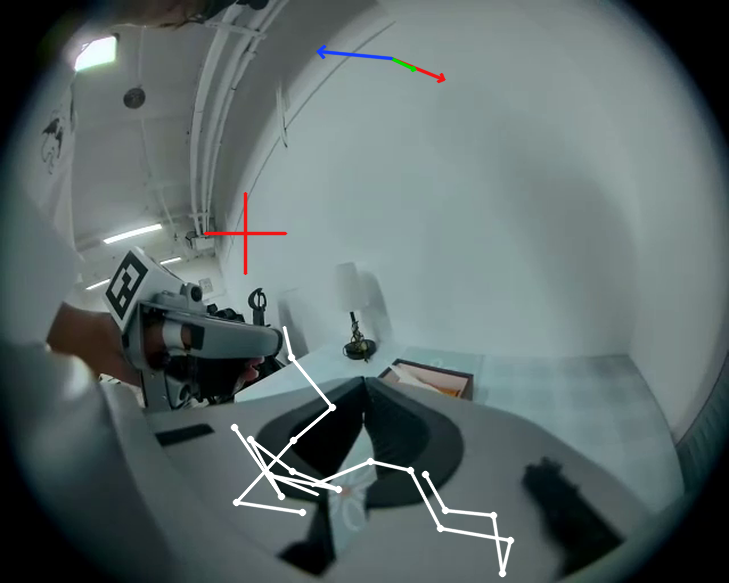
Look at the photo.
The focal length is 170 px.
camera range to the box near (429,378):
0.380 metres
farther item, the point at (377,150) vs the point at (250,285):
the point at (250,285)
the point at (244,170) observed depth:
1.469 metres
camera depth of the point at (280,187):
1.019 metres
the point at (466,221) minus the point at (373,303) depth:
-0.318 metres
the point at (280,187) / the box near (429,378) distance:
1.354 metres
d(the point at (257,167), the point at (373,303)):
1.606 metres
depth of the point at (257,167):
1.211 metres
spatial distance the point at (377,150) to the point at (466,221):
0.415 metres
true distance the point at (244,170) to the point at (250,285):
1.487 metres
